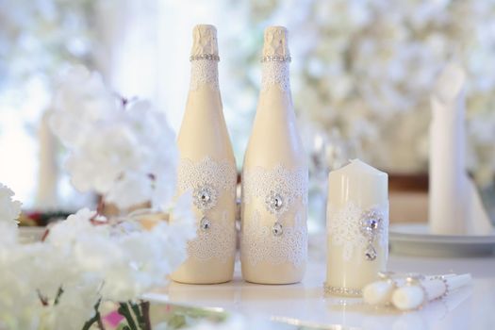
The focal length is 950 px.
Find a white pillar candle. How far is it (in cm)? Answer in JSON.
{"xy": [356, 227], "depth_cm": 106.2}
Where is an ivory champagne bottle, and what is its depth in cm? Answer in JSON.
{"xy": [207, 168], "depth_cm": 110.9}
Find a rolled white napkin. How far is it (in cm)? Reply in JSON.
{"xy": [452, 162], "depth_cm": 159.4}
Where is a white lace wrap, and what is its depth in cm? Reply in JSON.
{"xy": [220, 225], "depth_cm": 111.3}
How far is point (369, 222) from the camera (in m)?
1.062
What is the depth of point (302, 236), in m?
1.119
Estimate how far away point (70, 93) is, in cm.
76.7
